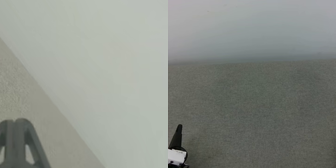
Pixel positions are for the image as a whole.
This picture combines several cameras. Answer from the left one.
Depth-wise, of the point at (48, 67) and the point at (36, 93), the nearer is the point at (36, 93).
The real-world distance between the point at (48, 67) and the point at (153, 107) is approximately 11.4 inches.
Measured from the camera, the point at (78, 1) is 23.1 inches away.
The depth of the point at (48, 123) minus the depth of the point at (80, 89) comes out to -11.5 inches.
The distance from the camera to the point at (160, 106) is 29.6 inches.
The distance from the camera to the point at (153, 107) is 29.5 inches.
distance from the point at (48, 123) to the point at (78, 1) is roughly 11.3 inches
